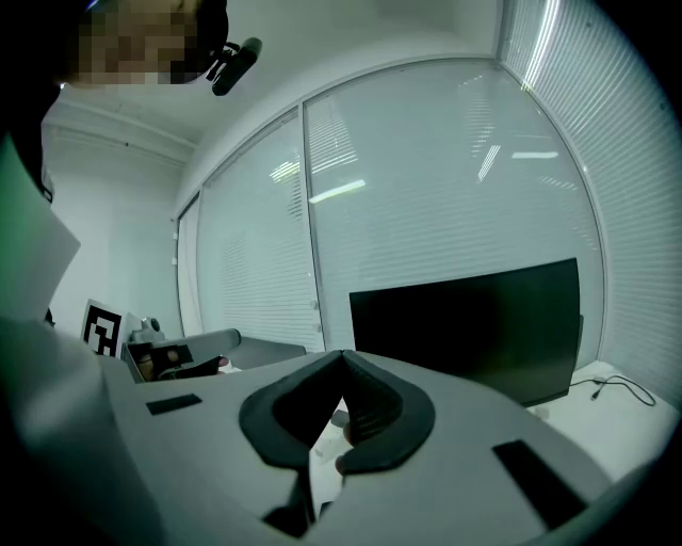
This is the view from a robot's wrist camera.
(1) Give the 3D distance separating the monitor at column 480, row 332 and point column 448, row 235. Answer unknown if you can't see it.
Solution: 31.9 centimeters
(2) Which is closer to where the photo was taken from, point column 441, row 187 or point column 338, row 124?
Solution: point column 441, row 187
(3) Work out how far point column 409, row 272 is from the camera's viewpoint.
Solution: 52.1 centimeters
